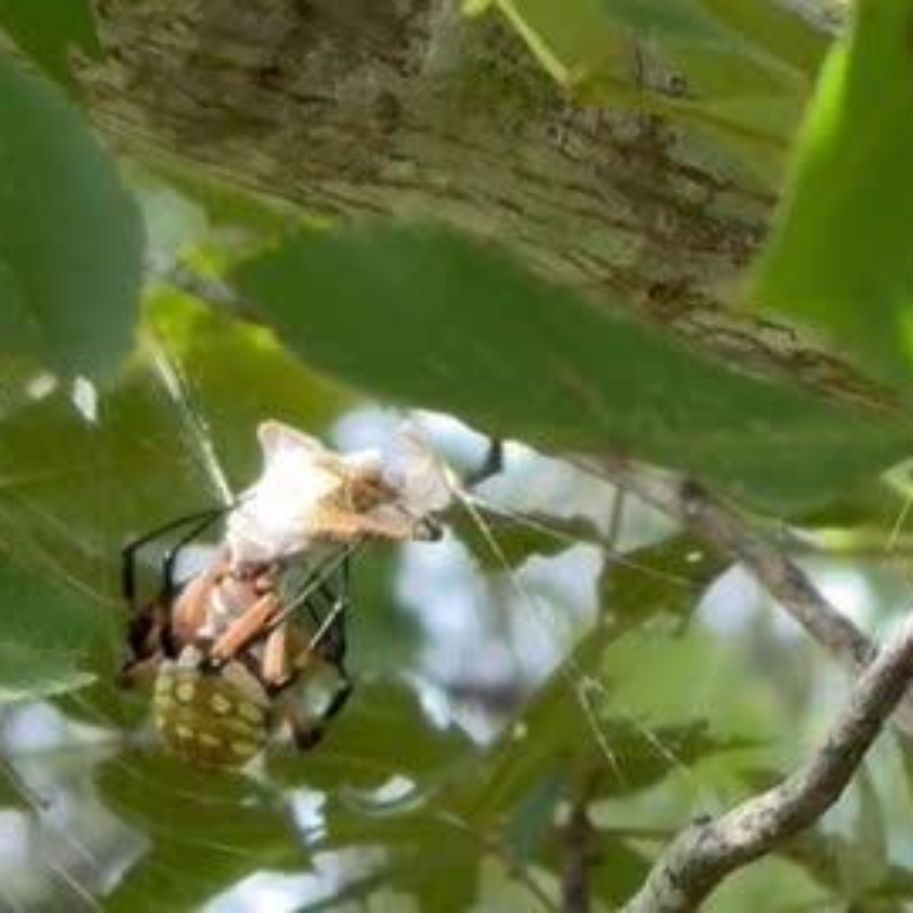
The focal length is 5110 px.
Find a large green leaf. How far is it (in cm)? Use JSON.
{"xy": [549, 363], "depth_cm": 50.0}
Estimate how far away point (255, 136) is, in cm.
68.7
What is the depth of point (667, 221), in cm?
68.5
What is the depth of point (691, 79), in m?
0.621
